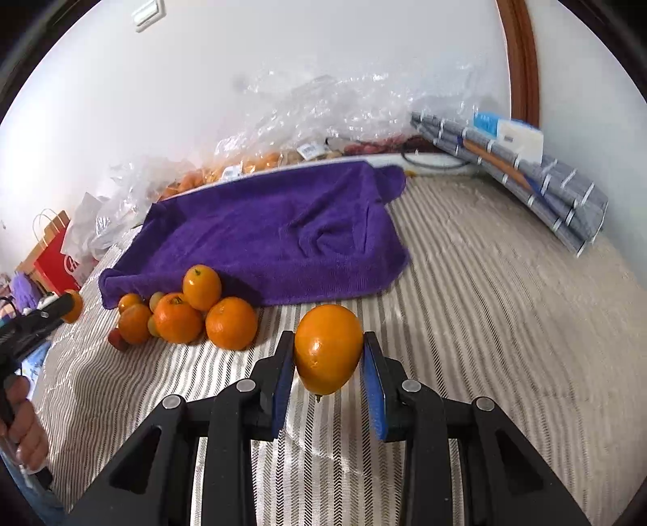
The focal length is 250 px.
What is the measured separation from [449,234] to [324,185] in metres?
0.173

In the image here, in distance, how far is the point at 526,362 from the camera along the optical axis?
12.1 cm

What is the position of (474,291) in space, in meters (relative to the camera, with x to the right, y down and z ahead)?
(0.115, 0.013, 0.173)

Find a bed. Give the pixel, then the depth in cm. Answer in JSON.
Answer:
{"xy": [506, 324], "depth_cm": 14.5}

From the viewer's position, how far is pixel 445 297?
0.175 m

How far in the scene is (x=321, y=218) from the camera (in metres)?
0.265

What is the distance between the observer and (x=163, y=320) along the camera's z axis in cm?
16.3

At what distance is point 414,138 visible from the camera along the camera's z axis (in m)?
0.340

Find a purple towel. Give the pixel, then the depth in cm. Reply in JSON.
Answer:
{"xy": [275, 239], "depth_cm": 25.9}

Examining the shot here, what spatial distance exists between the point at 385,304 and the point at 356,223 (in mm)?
94

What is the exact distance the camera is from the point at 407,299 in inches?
7.14

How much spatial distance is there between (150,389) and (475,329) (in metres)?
0.257

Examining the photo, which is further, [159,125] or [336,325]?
[159,125]

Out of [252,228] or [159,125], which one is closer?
[252,228]

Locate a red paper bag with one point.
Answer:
[55,259]

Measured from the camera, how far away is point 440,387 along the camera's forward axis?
0.128 m

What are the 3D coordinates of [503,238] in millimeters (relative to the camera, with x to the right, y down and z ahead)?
(181, -38, 209)

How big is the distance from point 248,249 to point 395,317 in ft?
0.551

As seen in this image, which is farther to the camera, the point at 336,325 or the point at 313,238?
the point at 313,238

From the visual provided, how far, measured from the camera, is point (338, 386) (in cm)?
10.2
